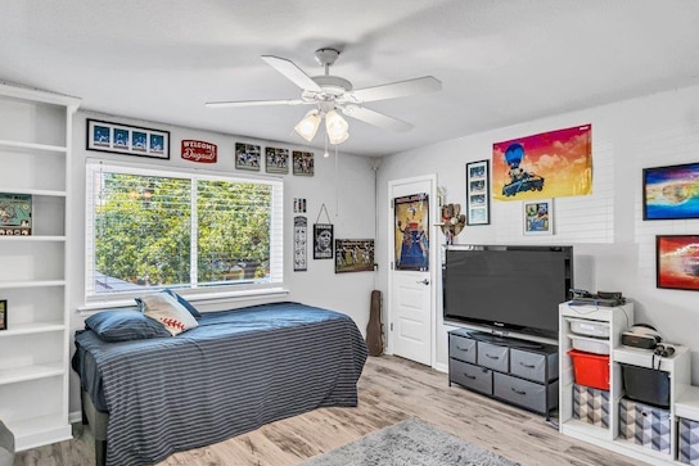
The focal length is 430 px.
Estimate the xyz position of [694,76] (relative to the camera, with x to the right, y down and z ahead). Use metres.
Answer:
(2.17, -0.99, 2.72)

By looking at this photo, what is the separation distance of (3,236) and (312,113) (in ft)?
7.24

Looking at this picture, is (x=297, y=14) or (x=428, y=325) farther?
(x=428, y=325)

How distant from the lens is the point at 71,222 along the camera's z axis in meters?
3.17

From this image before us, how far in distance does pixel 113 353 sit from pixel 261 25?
207cm

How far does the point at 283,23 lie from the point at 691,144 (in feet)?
9.22

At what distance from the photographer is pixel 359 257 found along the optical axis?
16.9ft

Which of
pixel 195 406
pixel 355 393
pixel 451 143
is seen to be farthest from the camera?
pixel 451 143

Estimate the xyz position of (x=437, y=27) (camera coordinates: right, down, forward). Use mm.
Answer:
(424, -991, 2067)

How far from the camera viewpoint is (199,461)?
2.64 metres

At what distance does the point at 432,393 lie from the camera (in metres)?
3.83

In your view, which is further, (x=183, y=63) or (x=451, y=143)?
(x=451, y=143)

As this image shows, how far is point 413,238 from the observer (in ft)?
15.9

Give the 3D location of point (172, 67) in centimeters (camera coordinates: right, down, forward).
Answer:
(-105, -98, 251)

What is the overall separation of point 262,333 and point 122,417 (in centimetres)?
102

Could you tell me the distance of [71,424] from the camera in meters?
3.12

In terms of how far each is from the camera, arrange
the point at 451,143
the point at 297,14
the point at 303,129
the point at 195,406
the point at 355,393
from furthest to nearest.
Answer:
the point at 451,143 → the point at 355,393 → the point at 195,406 → the point at 303,129 → the point at 297,14

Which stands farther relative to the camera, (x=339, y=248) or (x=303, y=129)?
(x=339, y=248)

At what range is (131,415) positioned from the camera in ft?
8.33

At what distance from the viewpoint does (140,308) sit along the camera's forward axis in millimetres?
3218

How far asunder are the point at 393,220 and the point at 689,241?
9.24ft

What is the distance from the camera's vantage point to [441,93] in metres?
3.00

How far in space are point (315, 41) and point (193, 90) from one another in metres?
1.13
